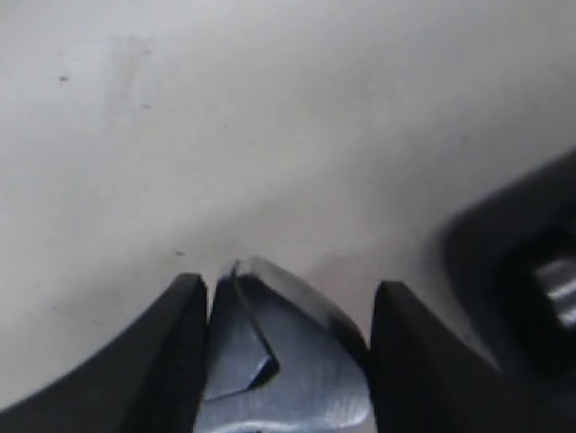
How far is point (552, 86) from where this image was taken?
15.6 cm

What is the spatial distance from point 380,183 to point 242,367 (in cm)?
6.9

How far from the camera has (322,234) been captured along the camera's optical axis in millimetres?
165

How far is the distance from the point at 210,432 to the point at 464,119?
0.323 ft

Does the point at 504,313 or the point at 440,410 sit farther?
the point at 504,313

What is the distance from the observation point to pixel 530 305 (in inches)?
5.76

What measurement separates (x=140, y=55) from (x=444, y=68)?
0.08 meters

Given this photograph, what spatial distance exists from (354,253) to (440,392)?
0.09 m

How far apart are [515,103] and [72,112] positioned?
115 millimetres

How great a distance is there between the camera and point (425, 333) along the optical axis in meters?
0.10

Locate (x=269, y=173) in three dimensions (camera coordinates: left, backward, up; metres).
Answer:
(0.005, -0.159, 0.012)

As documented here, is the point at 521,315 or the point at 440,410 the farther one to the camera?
the point at 521,315

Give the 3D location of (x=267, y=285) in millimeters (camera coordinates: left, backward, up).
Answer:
(4, -109, -12)

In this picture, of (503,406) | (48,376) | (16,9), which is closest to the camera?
(503,406)

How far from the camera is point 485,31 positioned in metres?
0.15

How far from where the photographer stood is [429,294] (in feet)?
0.56

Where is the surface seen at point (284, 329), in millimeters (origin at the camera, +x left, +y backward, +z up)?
(1, -111, -20)

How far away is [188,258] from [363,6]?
0.08 metres

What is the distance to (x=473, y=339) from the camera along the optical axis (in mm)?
170

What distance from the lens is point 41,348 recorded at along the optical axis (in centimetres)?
16.9

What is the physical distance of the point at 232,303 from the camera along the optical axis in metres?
0.11

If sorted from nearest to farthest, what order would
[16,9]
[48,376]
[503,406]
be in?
[503,406] < [16,9] < [48,376]

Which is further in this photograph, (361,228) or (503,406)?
(361,228)
